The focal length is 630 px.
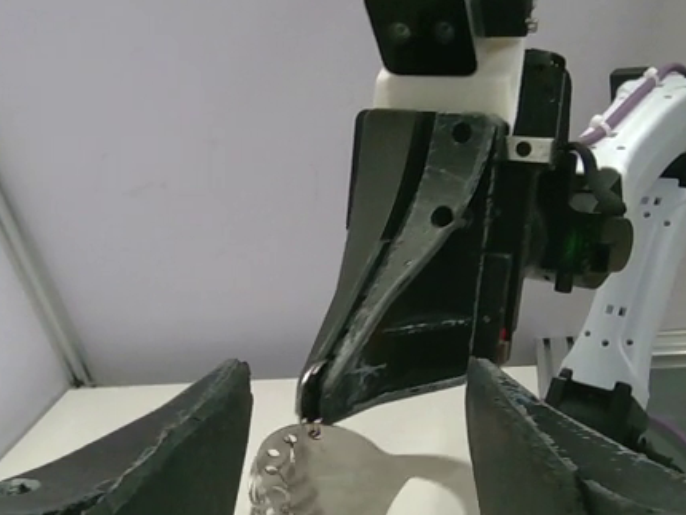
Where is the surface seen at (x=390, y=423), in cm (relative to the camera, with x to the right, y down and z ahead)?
(5.6, 19.6, 72.7)

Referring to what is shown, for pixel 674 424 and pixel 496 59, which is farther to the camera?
pixel 674 424

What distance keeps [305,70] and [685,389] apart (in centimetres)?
56.0

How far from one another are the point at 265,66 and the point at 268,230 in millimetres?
207

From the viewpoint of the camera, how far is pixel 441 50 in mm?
241

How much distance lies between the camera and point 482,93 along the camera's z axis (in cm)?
24.3

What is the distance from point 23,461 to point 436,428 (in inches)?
21.66

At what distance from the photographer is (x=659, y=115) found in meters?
0.45

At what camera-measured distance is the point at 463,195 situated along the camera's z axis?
21.7cm

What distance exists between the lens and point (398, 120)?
0.24m

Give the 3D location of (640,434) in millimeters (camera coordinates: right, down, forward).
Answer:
(234, 139, 476)

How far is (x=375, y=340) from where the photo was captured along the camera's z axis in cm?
19.8

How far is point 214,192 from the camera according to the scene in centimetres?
82.2

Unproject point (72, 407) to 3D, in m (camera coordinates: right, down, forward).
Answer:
(-0.398, 0.221, 0.915)

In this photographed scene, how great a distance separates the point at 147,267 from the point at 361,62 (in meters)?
0.42

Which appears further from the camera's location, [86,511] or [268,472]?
[268,472]

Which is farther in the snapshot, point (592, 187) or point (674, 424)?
point (674, 424)

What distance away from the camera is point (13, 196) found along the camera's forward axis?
35.66 inches

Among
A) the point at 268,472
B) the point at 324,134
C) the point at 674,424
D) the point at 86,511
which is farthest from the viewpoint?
the point at 324,134

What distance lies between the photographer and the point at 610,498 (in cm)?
6.6

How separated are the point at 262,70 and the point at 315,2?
0.10m

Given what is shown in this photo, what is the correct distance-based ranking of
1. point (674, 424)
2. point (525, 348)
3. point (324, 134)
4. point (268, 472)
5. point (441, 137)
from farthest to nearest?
point (525, 348), point (324, 134), point (674, 424), point (441, 137), point (268, 472)

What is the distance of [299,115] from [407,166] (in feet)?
1.77
